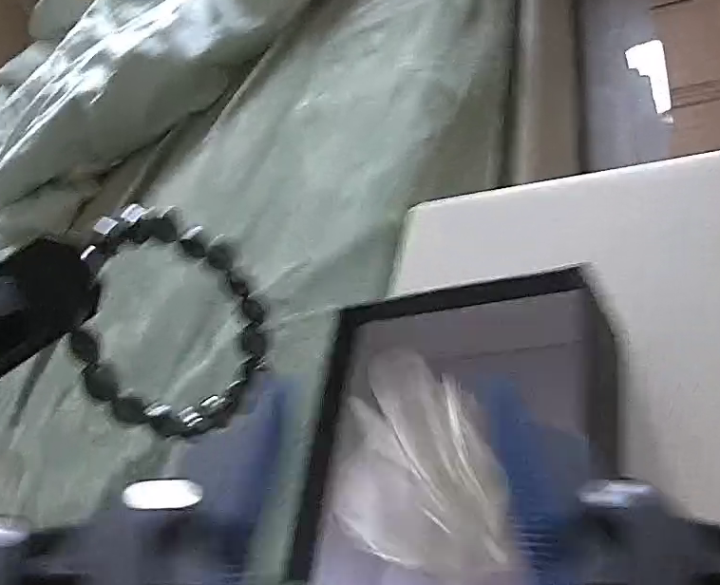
| depth of the spot at (161, 151) | 62.3 centimeters |
| the spot at (89, 187) camera range | 74.7 centimeters |
| measured depth of the spot at (80, 512) | 38.2 centimeters |
| nearer item, the spot at (716, 424) vs the spot at (239, 441) | the spot at (239, 441) |
| viewer distance to the spot at (198, 117) | 63.0 centimeters |
| the spot at (175, 406) distance to camera | 37.8 centimeters |
